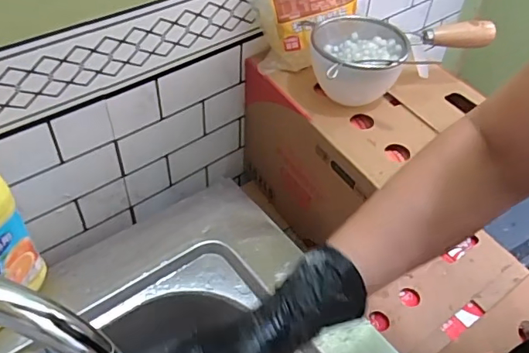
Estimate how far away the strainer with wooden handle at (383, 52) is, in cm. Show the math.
Endpoints: (309, 40), (494, 40)
Real span ≈ 23.8 cm
Span in pixels = 494 − 309 = 185 px
Focal length ≈ 490 px
Distance = focal length × real span ÷ span in pixels = 490 × 23.8 ÷ 185 = 63.0 cm
